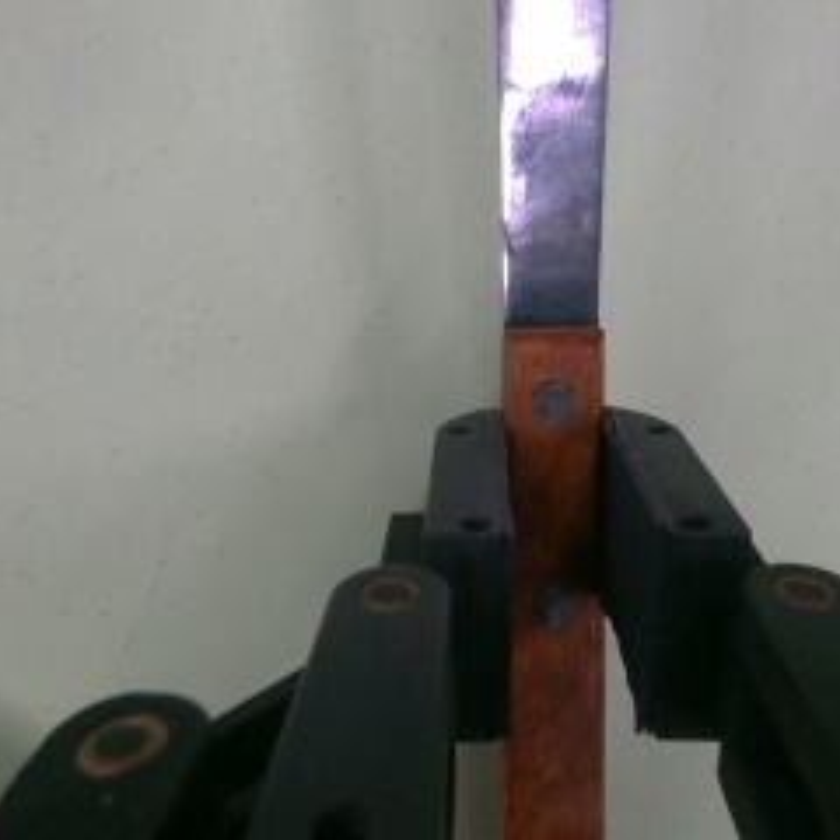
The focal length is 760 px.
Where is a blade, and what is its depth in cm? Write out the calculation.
Position in the image: (565, 288)
Edges: (502, 164), (603, 164)
Size in the image = 603 - 502 = 101 px
Actual size ≈ 1.2 cm
Distance from the camera = focal length × actual size / size in the image = 760 × 1.2 / 101 = 9.0 cm
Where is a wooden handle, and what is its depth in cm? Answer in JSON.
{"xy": [554, 358], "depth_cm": 9.5}
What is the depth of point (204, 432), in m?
0.119
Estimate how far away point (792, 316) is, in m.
0.152
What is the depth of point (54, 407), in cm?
11.3
